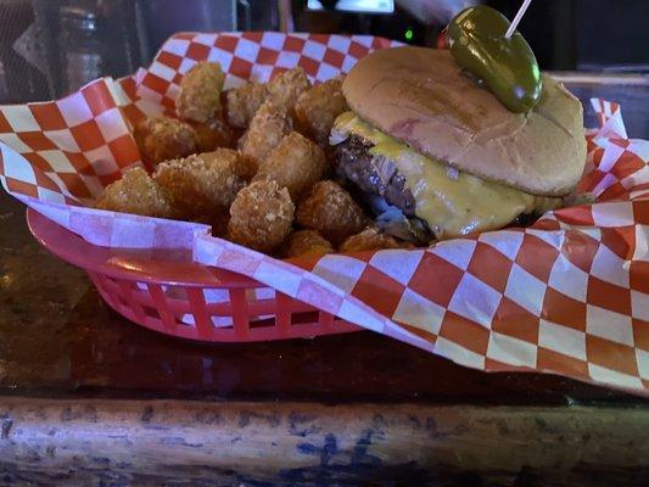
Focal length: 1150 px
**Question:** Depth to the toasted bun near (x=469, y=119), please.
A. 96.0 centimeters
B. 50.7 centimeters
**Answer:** B. 50.7 centimeters

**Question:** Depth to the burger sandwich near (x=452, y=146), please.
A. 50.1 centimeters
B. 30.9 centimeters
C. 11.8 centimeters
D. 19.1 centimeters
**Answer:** A. 50.1 centimeters

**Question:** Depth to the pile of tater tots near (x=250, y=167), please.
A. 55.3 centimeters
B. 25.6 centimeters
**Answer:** A. 55.3 centimeters

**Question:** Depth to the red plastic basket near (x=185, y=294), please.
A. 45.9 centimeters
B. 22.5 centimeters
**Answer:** A. 45.9 centimeters

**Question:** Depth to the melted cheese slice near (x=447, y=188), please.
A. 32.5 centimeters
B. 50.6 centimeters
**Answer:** B. 50.6 centimeters

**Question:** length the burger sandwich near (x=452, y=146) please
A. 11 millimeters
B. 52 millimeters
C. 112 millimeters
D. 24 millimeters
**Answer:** C. 112 millimeters

